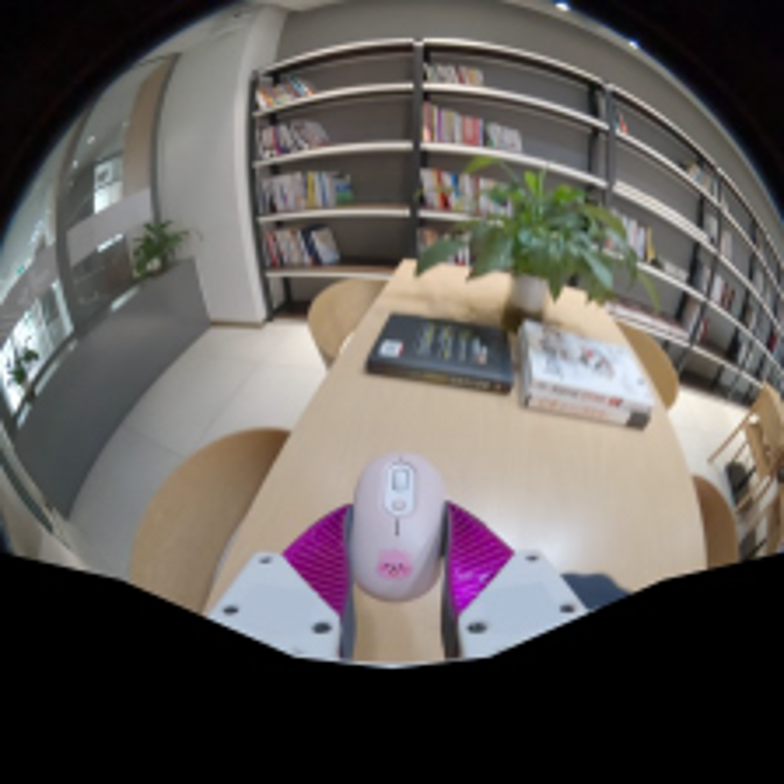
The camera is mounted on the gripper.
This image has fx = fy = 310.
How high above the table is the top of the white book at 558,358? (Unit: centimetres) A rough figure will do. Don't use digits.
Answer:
Five centimetres
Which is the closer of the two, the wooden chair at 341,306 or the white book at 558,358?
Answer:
The white book
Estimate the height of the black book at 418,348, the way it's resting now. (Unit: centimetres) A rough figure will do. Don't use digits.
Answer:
Three centimetres
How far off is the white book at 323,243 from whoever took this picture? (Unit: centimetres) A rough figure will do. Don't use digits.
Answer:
One hundred ninety-one centimetres
